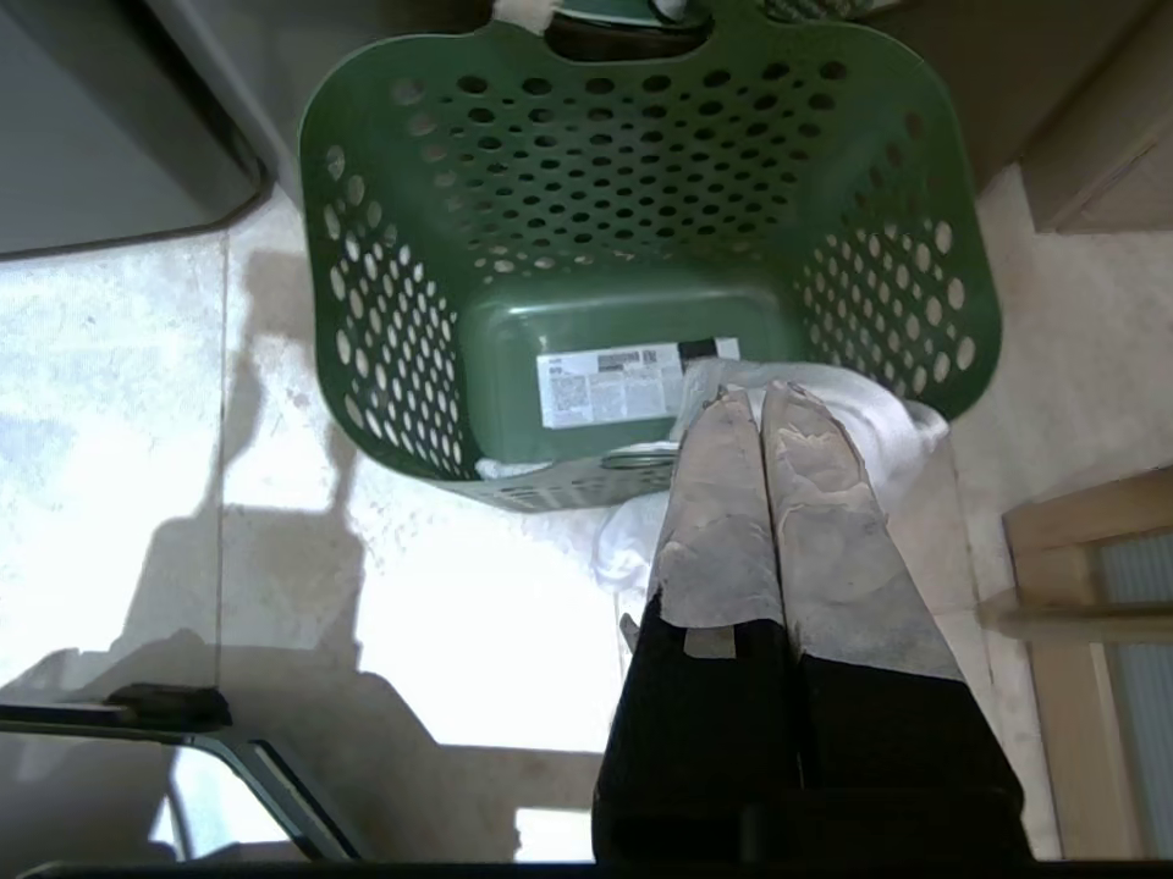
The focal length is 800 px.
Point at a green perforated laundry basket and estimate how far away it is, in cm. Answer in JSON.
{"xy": [561, 205], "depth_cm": 62.5}
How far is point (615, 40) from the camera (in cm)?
47.0
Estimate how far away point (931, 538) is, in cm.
75.8
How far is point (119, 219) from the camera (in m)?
0.67
